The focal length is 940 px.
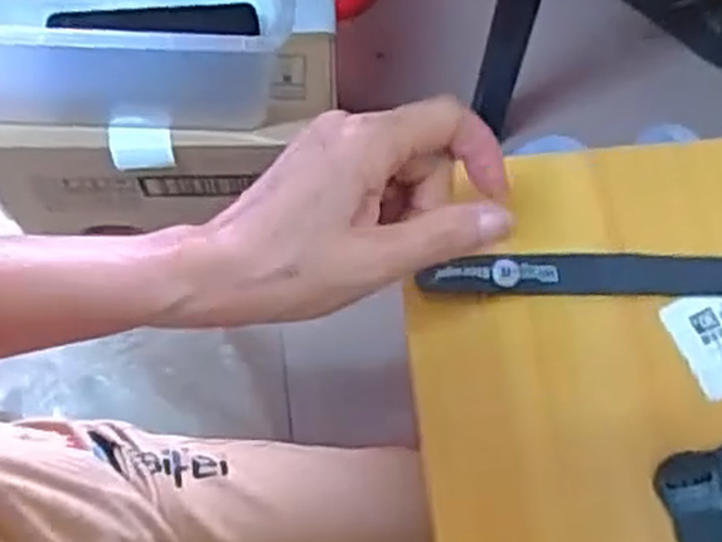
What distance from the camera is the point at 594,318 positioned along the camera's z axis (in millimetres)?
435

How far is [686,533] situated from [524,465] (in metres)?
0.075

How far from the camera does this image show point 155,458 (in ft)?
1.661

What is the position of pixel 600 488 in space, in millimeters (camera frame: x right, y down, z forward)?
(107, 97, 414)

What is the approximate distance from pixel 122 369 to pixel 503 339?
0.518 metres

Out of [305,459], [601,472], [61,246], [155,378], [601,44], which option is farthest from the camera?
[601,44]

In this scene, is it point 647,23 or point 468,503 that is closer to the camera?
point 468,503

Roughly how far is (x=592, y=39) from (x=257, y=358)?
563mm

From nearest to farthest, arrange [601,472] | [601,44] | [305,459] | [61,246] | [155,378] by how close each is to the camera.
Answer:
[61,246], [601,472], [305,459], [155,378], [601,44]

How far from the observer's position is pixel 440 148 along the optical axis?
0.356 metres

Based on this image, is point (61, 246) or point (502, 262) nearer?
point (61, 246)

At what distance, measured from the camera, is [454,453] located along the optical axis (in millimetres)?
428

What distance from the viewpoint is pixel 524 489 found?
1.382ft

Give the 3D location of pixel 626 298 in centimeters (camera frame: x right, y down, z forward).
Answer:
(12.6, 1.3, 44.0)

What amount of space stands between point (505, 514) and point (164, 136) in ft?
1.368

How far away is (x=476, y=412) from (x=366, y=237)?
133 mm

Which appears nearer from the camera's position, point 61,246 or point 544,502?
point 61,246

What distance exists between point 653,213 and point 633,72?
715 millimetres

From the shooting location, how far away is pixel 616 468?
413 millimetres

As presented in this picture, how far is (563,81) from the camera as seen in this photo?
1.113 meters

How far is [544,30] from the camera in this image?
1.123m

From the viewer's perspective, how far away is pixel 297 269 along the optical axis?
12.85 inches

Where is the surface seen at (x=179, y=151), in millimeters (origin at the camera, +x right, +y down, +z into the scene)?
(-136, -89, 715)
